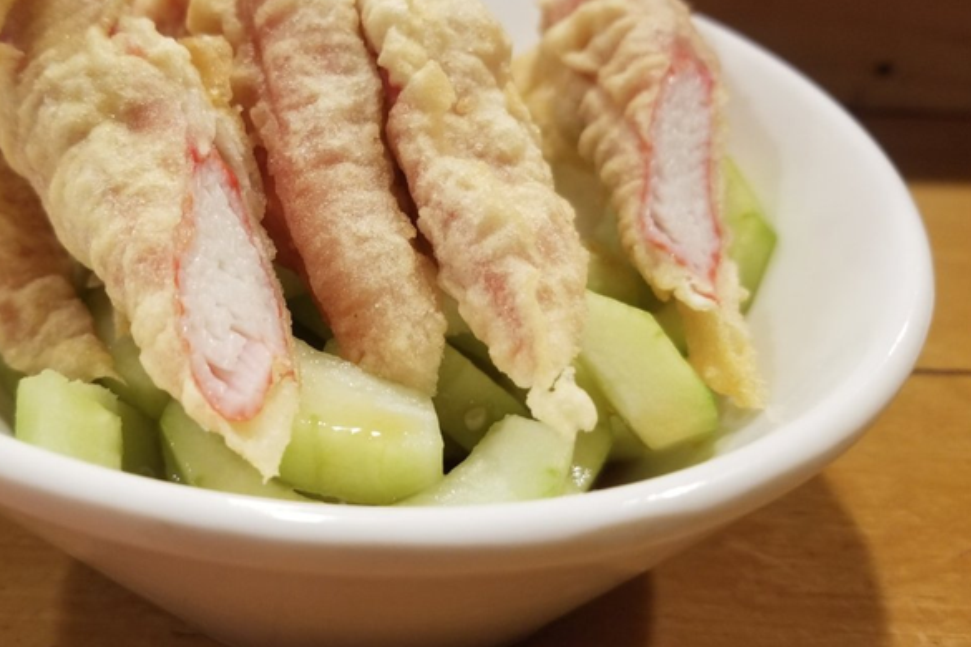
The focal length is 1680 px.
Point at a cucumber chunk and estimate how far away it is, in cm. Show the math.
Location: (507, 467)
Edge pixels: (405, 503), (570, 445)
Apparent size = √((570 - 405)² + (503 - 445)²) = 175 px
Real size ≈ 2.3 cm
Depth = focal length × real size / apparent size = 1680 × 2.3 / 175 = 22.1 cm
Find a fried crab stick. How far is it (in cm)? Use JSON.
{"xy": [128, 153], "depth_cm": 22.9}
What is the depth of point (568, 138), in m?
0.28
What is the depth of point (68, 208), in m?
0.23
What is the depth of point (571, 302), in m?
0.23
